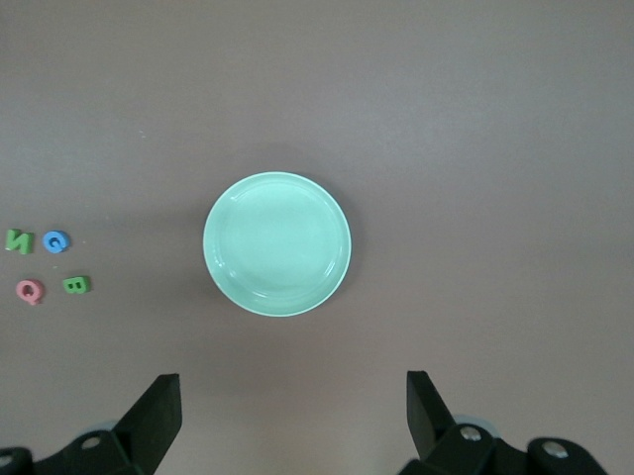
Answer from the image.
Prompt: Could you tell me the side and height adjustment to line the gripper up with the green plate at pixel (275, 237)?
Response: 46 millimetres left, 18 millimetres up

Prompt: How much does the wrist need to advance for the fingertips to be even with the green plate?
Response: 374 millimetres

